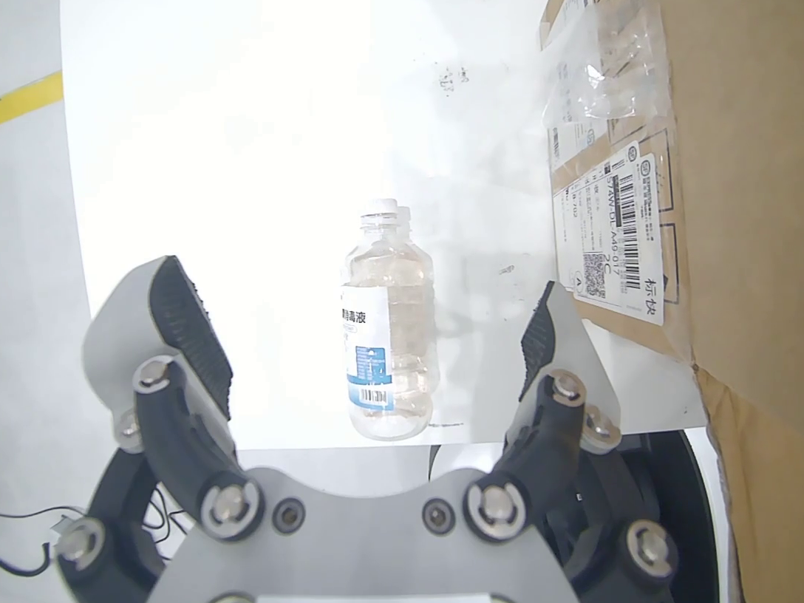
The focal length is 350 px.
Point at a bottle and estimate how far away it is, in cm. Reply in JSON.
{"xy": [389, 276], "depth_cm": 25.9}
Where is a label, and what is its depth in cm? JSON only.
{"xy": [608, 213], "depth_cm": 19.0}
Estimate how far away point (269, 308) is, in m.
0.336
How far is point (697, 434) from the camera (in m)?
0.528
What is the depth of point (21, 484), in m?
1.189
